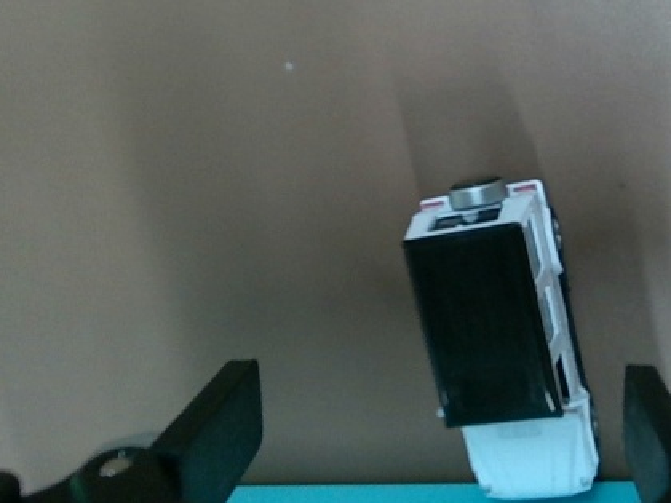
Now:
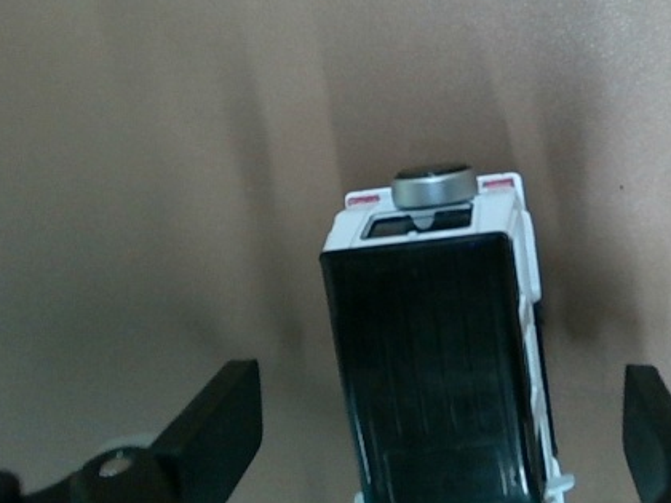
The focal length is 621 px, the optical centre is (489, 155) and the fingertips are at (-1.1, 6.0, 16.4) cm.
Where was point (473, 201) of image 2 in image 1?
[503, 202]
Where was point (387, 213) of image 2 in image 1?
[446, 213]
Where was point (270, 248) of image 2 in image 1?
[371, 234]
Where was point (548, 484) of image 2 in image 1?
[570, 399]
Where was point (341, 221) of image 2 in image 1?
[416, 219]
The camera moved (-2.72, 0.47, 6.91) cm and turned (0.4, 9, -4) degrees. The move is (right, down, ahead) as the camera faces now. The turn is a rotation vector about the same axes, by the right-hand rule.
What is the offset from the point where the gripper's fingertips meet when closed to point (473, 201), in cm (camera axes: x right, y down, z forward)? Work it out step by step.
Match in image 1: (503, 202)
Lens distortion: small
With the camera's turn undone = (503, 202) rotated by (-0.4, -9, 4) degrees = (401, 204)
Disparity in x = 401 - 473 = -72 px
Pixels from centre = 401 - 489 = -88 px
Depth = (focal length * move right - pixels from centre * move ahead) / disparity = (621 * (-2.72) - (-88) * 6.91) / (-72) = (-1689.12 - (-608.08)) / (-72) = -1081.04 / (-72) = 15.0 cm
Right of the camera = (x - centre x) * depth / focal length = (473 - 489) * 15.0 / 621 = -0.4 cm
Down from the camera = (y - centre y) * depth / focal length = (201 - 155) * 15.0 / 621 = 1.1 cm
From the fingertips = (right, down, depth) - fingertips = (-0.4, 1.1, 15.0) - (-1.1, 6.0, 16.4) = (0.7, -4.9, -1.4) cm
Would the fingertips close on that exact spot? no
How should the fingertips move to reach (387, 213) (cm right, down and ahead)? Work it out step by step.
Match in image 1: (446, 213)
Lens distortion: small
With the camera's turn undone = (446, 213) rotated by (-0.4, -9, 4) degrees = (342, 212)
Disparity in x = 342 - 387 = -45 px
Pixels from centre = 342 - 489 = -147 px
Depth = (focal length * move right - pixels from centre * move ahead) / disparity = (621 * (-2.72) - (-147) * 6.91) / (-45) = (-1689.12 - (-1015.77)) / (-45) = -673.35 / (-45) = 15.0 cm
Right of the camera = (x - centre x) * depth / focal length = (387 - 489) * 15.0 / 621 = -2.5 cm
Down from the camera = (y - centre y) * depth / focal length = (213 - 155) * 15.0 / 621 = 1.4 cm
From the fingertips = (right, down, depth) - fingertips = (-2.5, 1.4, 15.0) - (-1.1, 6.0, 16.4) = (-1.4, -4.6, -1.4) cm
Would the fingertips close on that exact spot? no
